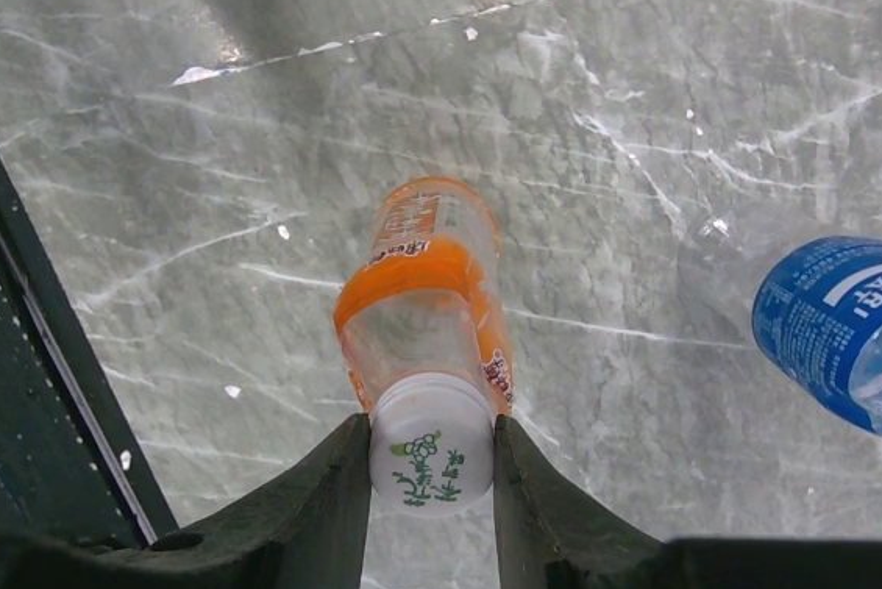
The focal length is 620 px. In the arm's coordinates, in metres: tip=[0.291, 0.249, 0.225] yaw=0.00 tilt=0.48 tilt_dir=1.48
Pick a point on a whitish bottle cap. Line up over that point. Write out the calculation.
Whitish bottle cap: pixel (433, 419)
Going straight down, the gripper lands at: (431, 430)
Offset right in the picture: about 0.001 m
Offset up in the picture: about 0.008 m
Picture right, in the arm's axes = (cos(yaw), sin(yaw)) = (cos(0.00), sin(0.00)) = (1.000, 0.000)
Picture up, in the arm's axes = (-sin(yaw), cos(yaw)) = (0.000, 1.000)
Move = offset right * picture right + offset up * picture up = 0.001 * (1.000, 0.000) + 0.008 * (0.000, 1.000) = (0.001, 0.008) m
New position = tip + move = (0.291, 0.249) + (0.001, 0.008) = (0.292, 0.257) m
Distance to move = sqrt(0.001^2 + 0.008^2) = 0.008 m
Already lined up (within 0.02 m)? 0.008 < 0.02, so yes
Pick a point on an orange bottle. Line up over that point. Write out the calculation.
Orange bottle: pixel (419, 314)
Going straight down, the gripper lands at: (431, 430)
Offset right in the picture: about -0.003 m
Offset up in the picture: about 0.019 m
Picture right, in the arm's axes = (cos(yaw), sin(yaw)) = (cos(0.00), sin(0.00)) = (1.000, 0.000)
Picture up, in the arm's axes = (-sin(yaw), cos(yaw)) = (0.000, 1.000)
Move = offset right * picture right + offset up * picture up = -0.003 * (1.000, 0.000) + 0.019 * (0.000, 1.000) = (-0.003, 0.019) m
New position = tip + move = (0.291, 0.249) + (-0.003, 0.019) = (0.288, 0.268) m
Distance to move = sqrt((-0.003)^2 + 0.019^2) = 0.019 m
Already lined up (within 0.02 m)? 0.019 < 0.02, so yes
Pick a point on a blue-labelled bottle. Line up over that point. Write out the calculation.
Blue-labelled bottle: pixel (839, 306)
Going straight down, the gripper lands at: (431, 430)
Offset right in the picture: about 0.142 m
Offset up in the picture: about 0.007 m
Picture right, in the arm's axes = (cos(yaw), sin(yaw)) = (cos(0.00), sin(0.00)) = (1.000, 0.000)
Picture up, in the arm's axes = (-sin(yaw), cos(yaw)) = (0.000, 1.000)
Move = offset right * picture right + offset up * picture up = 0.142 * (1.000, 0.000) + 0.007 * (0.000, 1.000) = (0.142, 0.007) m
New position = tip + move = (0.291, 0.249) + (0.142, 0.007) = (0.433, 0.256) m
Distance to move = sqrt(0.142^2 + 0.007^2) = 0.142 m
Already lined up (within 0.02 m)? 0.142 >= 0.02, so no
